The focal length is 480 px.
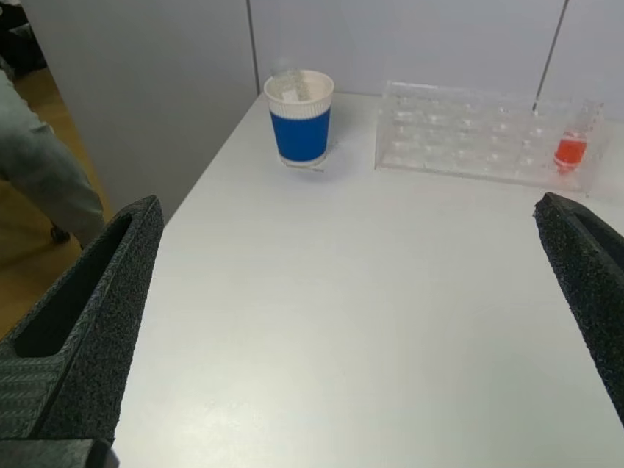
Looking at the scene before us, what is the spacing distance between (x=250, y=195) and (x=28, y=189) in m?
0.993

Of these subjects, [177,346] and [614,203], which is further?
[614,203]

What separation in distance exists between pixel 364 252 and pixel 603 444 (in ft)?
0.805

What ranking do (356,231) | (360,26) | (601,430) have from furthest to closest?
(360,26) > (356,231) > (601,430)

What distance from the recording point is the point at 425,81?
666 millimetres

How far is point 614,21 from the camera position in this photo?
548mm

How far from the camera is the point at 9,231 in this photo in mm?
1717

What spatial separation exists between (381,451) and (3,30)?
336.1cm

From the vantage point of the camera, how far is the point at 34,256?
5.289 ft

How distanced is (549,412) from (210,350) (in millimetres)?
266

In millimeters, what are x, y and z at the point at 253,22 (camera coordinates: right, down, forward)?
(-85, -309, 685)

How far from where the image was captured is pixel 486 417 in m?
0.346

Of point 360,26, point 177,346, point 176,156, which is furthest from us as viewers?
point 176,156

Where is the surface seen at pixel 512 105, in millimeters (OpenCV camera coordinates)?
(255, -163, 593)

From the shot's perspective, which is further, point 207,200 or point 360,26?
point 360,26

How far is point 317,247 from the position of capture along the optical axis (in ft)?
1.581

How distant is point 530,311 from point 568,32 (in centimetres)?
37.3

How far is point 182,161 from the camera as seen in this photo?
37.39 inches

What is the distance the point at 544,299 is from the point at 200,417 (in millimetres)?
308

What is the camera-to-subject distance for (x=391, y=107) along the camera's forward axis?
0.555 metres

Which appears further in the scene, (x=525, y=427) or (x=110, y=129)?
(x=110, y=129)

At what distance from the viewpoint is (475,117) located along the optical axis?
56.2 cm

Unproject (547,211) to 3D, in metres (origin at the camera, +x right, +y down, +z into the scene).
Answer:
(0.061, -0.006, 0.121)
